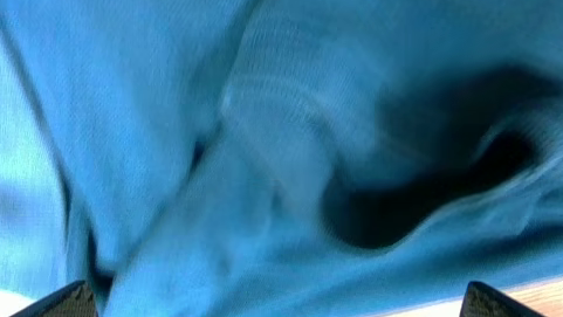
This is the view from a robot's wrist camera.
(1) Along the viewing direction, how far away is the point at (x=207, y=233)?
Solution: 0.178 meters
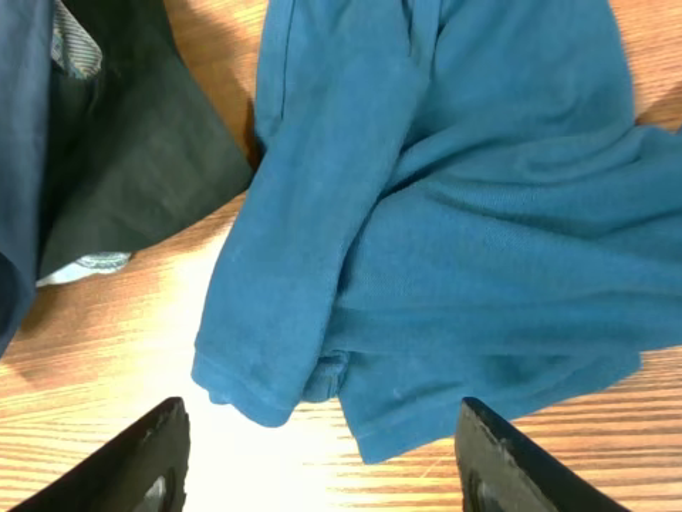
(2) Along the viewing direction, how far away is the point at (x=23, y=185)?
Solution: 0.219 meters
